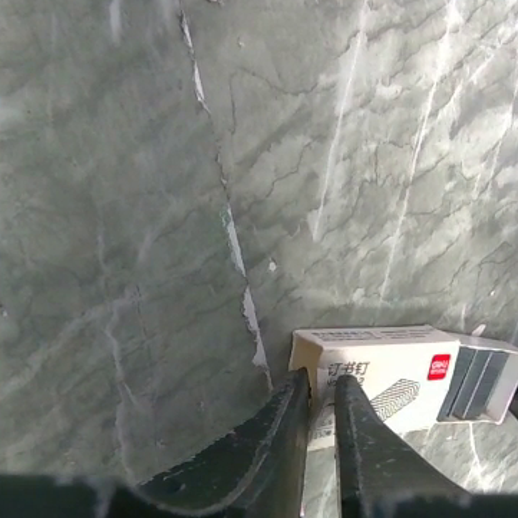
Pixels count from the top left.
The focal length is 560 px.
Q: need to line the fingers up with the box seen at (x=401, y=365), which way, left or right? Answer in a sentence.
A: To reach the box seen at (x=401, y=365), the hand has to go right.
